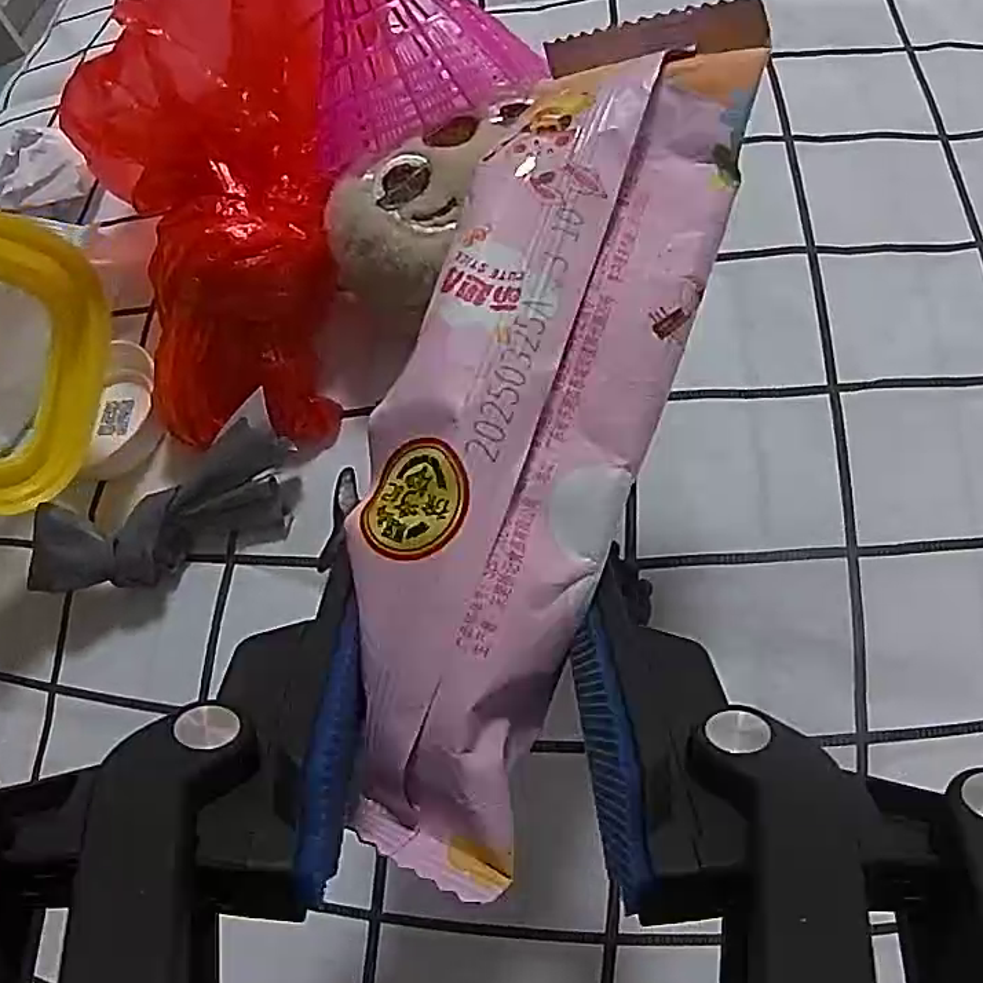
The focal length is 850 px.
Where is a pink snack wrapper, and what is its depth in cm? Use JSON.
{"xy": [521, 415], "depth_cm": 10.2}
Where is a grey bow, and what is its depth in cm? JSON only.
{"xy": [230, 490], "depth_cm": 19.3}
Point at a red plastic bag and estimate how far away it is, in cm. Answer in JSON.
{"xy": [200, 117], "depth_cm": 19.9}
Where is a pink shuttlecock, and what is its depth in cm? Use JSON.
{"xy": [413, 55], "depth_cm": 19.9}
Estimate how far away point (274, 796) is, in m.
0.07
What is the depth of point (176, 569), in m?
0.20
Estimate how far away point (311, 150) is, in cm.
21.1
